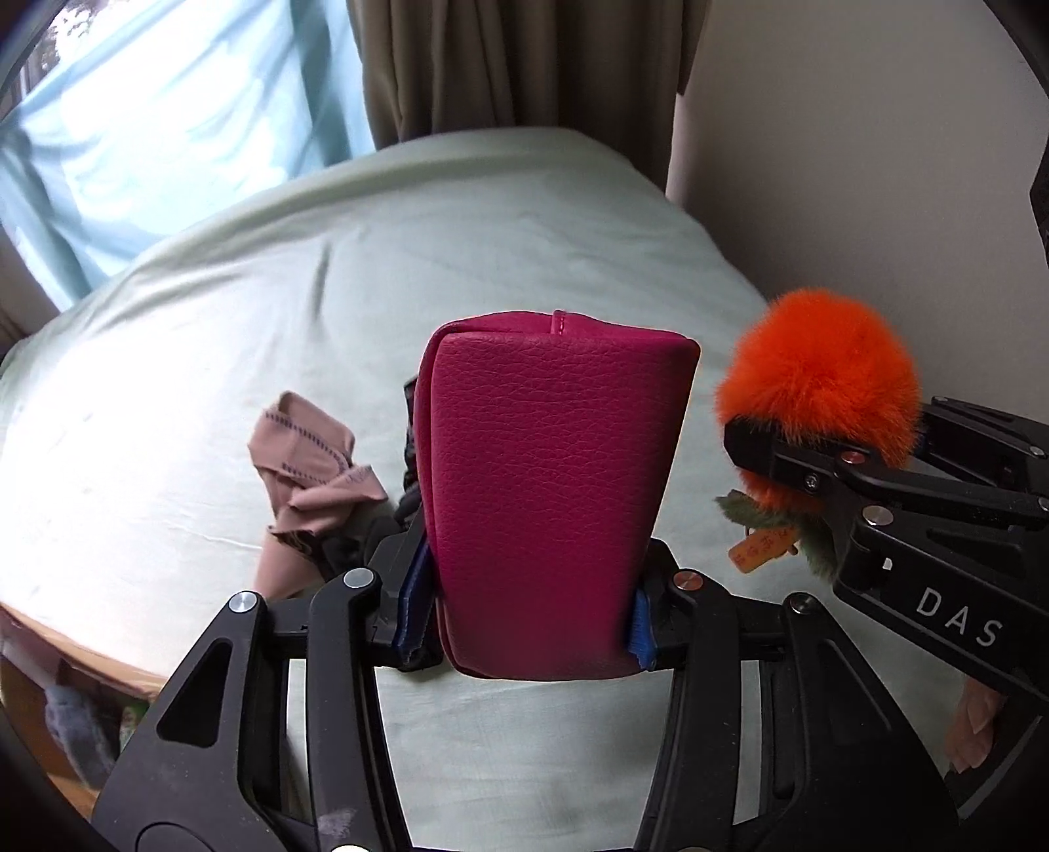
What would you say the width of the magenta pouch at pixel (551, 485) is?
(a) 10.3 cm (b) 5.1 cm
(b)
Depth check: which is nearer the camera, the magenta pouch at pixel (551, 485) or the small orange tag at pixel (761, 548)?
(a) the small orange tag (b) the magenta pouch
(b)
